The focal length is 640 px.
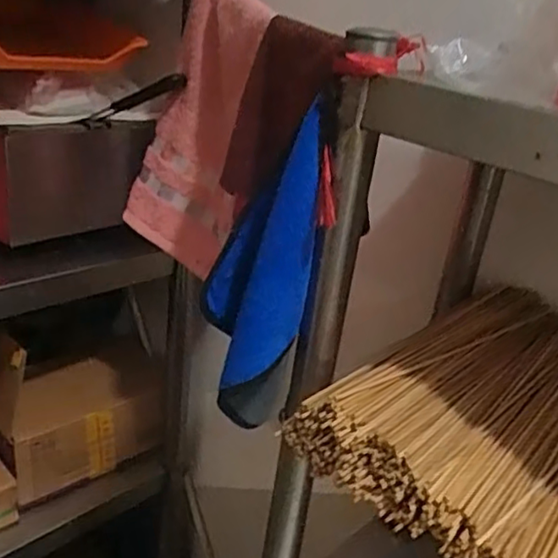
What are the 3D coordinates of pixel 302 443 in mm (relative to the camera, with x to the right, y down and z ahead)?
(18, 127, 496)

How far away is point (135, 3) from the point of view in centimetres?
58.1

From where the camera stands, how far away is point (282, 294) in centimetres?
51.3

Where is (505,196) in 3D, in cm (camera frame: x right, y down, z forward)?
(21.3, -7.7, 60.3)

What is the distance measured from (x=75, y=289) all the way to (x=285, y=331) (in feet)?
1.257

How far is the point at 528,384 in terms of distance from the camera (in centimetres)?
53.7

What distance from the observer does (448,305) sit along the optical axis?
68.4 centimetres

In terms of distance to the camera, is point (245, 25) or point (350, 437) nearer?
point (350, 437)

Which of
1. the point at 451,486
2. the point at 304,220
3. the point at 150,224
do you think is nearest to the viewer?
the point at 451,486

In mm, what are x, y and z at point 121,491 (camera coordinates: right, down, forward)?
(-254, 342, 1028)

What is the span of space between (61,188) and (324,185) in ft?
1.350

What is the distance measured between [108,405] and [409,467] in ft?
2.093

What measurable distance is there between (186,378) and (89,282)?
0.922 feet

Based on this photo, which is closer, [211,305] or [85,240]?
[211,305]

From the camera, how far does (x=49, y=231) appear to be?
0.777 m

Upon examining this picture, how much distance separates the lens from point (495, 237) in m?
0.633

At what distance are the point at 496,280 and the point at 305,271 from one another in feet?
0.839

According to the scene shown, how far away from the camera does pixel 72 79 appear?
65.0cm

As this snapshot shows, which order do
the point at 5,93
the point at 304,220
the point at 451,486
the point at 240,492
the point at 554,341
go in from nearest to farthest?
the point at 451,486 → the point at 304,220 → the point at 554,341 → the point at 5,93 → the point at 240,492

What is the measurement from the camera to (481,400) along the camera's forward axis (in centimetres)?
51.2

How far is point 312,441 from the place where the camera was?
1.600 feet

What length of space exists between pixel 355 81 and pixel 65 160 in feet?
1.388

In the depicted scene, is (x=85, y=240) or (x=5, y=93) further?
(x=85, y=240)
